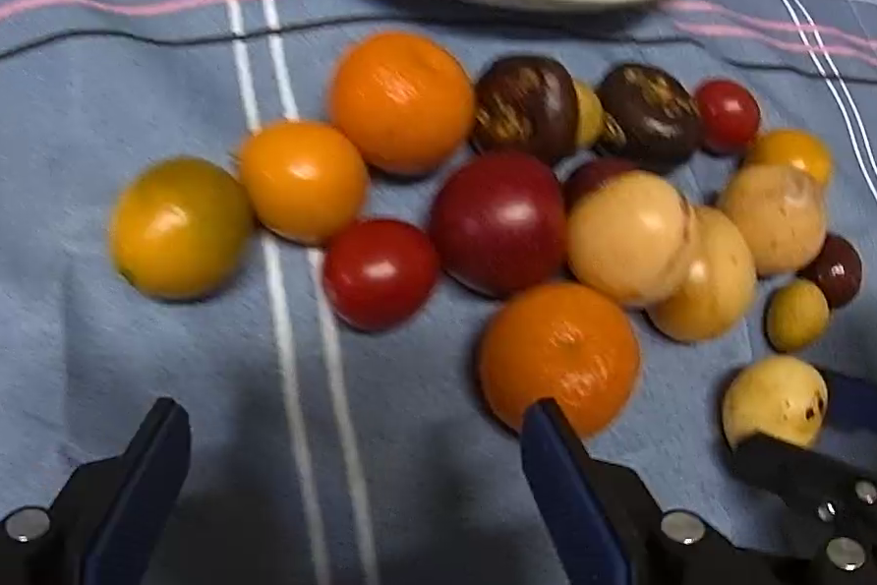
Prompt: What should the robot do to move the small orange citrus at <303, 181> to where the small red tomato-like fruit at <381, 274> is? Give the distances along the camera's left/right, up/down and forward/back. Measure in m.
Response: right: 0.021, down: 0.025 and back: 0.004

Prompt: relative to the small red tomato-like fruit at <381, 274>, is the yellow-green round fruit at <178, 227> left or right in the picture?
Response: left

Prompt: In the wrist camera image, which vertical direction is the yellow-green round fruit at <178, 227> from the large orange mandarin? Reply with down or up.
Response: down

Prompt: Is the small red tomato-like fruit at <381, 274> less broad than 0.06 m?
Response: yes

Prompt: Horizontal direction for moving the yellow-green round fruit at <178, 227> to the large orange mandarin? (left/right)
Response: right

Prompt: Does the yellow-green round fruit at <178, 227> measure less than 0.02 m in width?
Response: no

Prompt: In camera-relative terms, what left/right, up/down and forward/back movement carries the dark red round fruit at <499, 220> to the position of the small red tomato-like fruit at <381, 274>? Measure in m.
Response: left: 0.032, down: 0.014 and forward: 0.000

